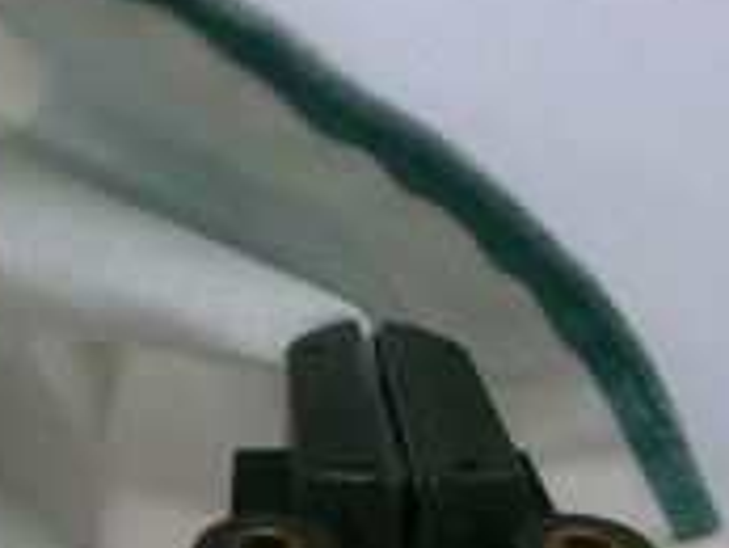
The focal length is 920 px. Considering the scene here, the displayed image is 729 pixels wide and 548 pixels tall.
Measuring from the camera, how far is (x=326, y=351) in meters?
0.12

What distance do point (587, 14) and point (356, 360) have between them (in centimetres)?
18.2

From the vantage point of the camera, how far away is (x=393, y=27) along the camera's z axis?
241 mm

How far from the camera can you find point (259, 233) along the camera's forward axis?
0.16 m

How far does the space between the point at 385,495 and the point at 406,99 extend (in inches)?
6.46

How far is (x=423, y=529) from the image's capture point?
7.9 centimetres

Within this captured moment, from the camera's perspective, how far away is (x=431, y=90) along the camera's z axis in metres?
0.23

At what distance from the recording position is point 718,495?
0.658 ft

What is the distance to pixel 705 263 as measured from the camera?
23.0 cm

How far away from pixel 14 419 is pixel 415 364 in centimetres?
9.6

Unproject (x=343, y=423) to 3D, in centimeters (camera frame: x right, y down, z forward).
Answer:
(-0.2, 1.5, 8.9)

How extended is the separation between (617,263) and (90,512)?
0.438ft

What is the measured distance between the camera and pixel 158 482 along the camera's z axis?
165 millimetres

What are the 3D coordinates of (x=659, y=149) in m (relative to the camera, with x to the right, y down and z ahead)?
(0.075, -0.031, 0.244)

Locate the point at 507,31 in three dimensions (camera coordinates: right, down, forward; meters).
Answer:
(0.037, -0.063, 0.250)

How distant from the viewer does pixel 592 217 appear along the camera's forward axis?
22.8 centimetres
